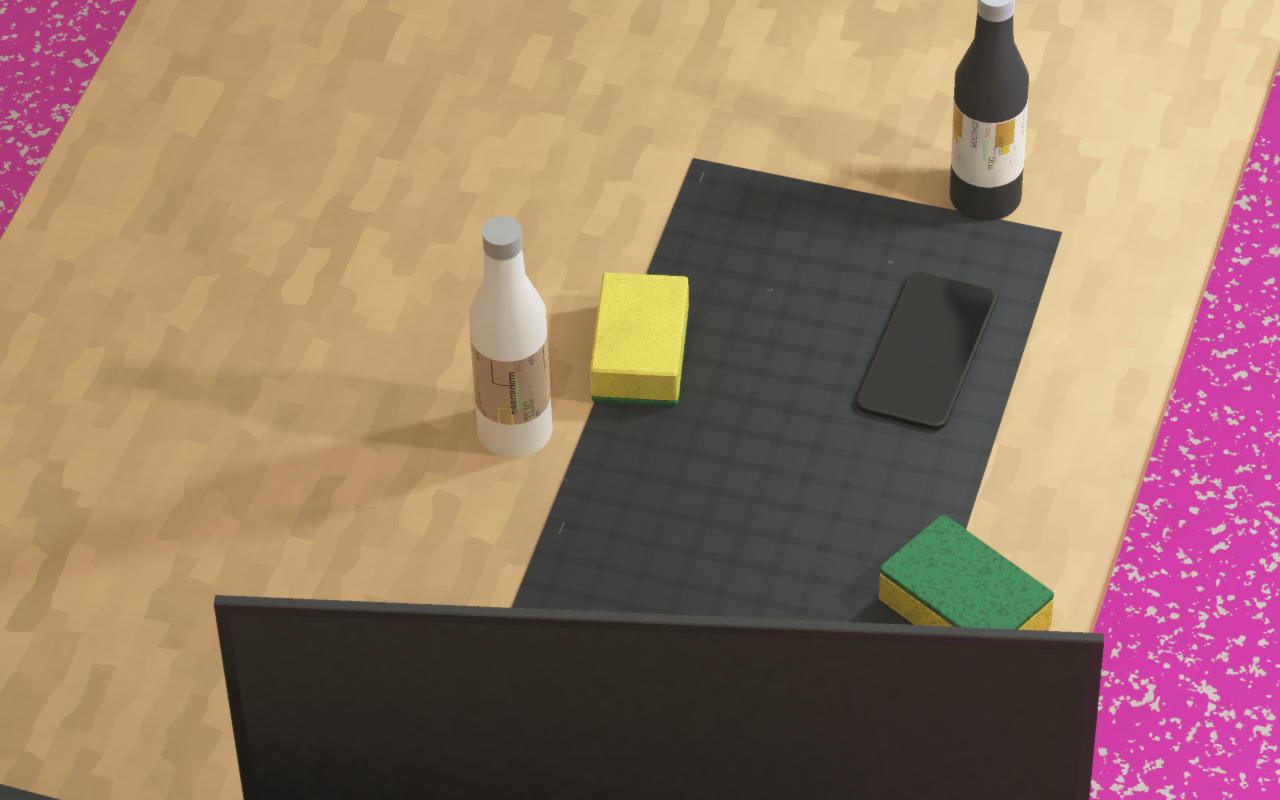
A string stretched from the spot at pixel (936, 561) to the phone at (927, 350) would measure 0.24m.
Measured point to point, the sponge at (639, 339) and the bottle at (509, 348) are 0.16m apart.
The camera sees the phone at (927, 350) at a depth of 3.55m.
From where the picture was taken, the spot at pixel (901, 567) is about 3.37m away.
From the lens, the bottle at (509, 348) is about 3.40m away.
